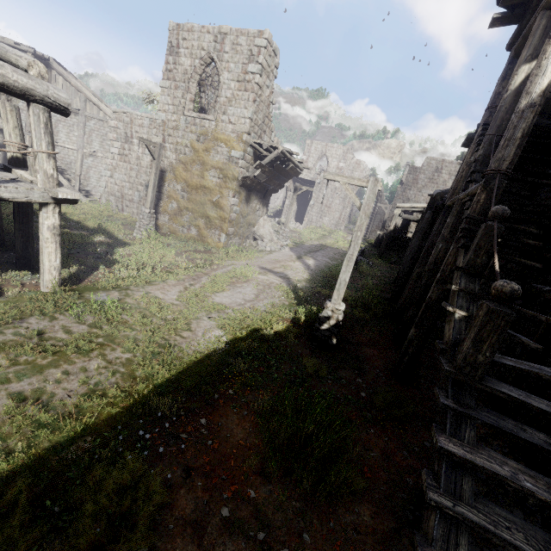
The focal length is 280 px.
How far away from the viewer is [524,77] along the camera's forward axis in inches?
286

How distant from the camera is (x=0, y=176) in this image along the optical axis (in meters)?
6.56

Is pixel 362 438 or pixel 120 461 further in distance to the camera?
pixel 362 438

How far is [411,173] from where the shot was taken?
38.2m

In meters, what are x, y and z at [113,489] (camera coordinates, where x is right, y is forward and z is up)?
(-1.82, 3.09, -2.40)

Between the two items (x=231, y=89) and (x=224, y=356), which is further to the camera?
(x=231, y=89)

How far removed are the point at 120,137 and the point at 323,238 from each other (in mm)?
19597

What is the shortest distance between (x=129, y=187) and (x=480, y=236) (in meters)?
20.7

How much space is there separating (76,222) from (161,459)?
1696 centimetres

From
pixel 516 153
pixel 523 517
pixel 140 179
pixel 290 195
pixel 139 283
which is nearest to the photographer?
pixel 523 517

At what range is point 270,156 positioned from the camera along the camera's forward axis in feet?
49.9

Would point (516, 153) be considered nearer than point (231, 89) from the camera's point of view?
Yes

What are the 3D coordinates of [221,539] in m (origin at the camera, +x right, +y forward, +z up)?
(-0.59, 3.04, -2.91)

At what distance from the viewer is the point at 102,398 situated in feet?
14.1

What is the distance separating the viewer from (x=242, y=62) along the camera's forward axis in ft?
46.9

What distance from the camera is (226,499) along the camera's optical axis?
3436 mm

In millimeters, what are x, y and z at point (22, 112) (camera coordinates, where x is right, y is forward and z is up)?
(-19863, 21656, 12825)

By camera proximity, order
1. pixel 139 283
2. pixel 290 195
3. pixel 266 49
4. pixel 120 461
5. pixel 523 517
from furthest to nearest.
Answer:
pixel 290 195, pixel 266 49, pixel 139 283, pixel 523 517, pixel 120 461

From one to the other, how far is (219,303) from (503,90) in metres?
11.7

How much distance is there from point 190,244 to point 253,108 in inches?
316

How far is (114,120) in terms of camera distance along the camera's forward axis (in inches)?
740

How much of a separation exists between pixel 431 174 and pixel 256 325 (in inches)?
1336

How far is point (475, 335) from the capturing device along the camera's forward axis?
11.6 ft
